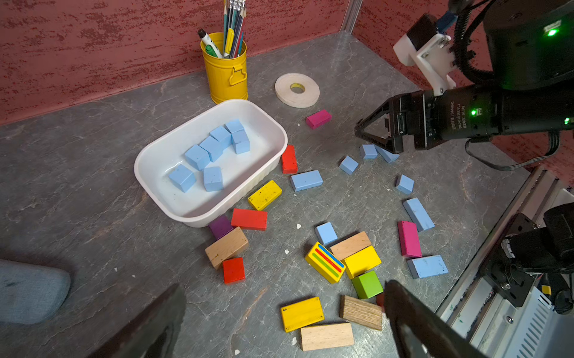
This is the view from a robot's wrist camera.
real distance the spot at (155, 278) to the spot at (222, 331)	124 mm
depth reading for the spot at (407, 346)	80 mm
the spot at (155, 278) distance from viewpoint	301 mm
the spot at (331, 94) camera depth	569 mm
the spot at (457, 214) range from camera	429 mm
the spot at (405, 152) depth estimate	496 mm
